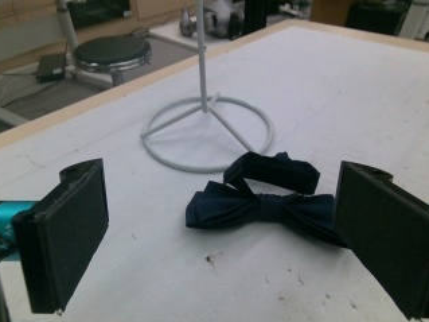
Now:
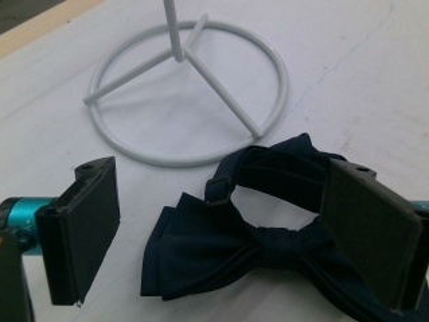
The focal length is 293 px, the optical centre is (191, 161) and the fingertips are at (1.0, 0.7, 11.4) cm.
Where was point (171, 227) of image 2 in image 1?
[202, 197]
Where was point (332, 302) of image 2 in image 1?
[308, 233]
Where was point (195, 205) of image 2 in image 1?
[217, 186]
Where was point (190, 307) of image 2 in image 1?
[215, 244]
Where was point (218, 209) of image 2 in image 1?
[232, 186]
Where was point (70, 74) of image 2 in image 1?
[129, 123]
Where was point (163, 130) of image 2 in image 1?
[193, 153]
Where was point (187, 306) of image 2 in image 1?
[213, 243]
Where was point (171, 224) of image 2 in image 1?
[202, 196]
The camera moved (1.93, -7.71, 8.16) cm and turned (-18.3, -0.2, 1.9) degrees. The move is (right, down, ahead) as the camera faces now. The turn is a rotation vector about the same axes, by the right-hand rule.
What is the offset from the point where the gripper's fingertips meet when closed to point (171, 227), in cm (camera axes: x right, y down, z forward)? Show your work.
In image 1: (202, 197)
Lens distortion: small
With the camera's turn undone = (202, 197) rotated by (18.3, 0.2, -1.9) degrees = (203, 102)
Parallax in y = 102 - 227 = -125 px
Pixels from centre = 102 - 161 = -59 px
Depth = (focal length * move down - pixels from centre * move ahead) / parallax = (293 * (-7.71) - (-59) * 8.16) / (-125) = (-2259.03 - (-481.44)) / (-125) = -1777.59 / (-125) = 14.2 cm
Right of the camera = (x - centre x) * depth / focal length = (171 - 191) * 14.2 / 293 = -1.0 cm
Down from the camera = (y - centre y) * depth / focal length = (227 - 161) * 14.2 / 293 = 3.2 cm
From the fingertips = (right, down, depth) - fingertips = (-1.0, 3.2, 14.2) - (1.0, 0.7, 11.4) = (-2.0, 2.5, 2.8) cm
Between the fingers? no
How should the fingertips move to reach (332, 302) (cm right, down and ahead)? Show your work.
In image 1: (308, 233)
Lens distortion: small
With the camera's turn undone = (308, 233) rotated by (18.3, 0.2, -1.9) degrees = (307, 134)
Parallax in y = 134 - 302 = -168 px
Pixels from centre = 134 - 161 = -27 px
Depth = (focal length * move down - pixels from centre * move ahead) / parallax = (293 * (-7.71) - (-27) * 8.16) / (-168) = (-2259.03 - (-220.32)) / (-168) = -2038.71 / (-168) = 12.1 cm
Right of the camera = (x - centre x) * depth / focal length = (332 - 191) * 12.1 / 293 = 5.8 cm
Down from the camera = (y - centre y) * depth / focal length = (302 - 161) * 12.1 / 293 = 5.8 cm
From the fingertips = (right, down, depth) - fingertips = (5.8, 5.8, 12.1) - (1.0, 0.7, 11.4) = (4.8, 5.1, 0.7) cm
Between the fingers? no
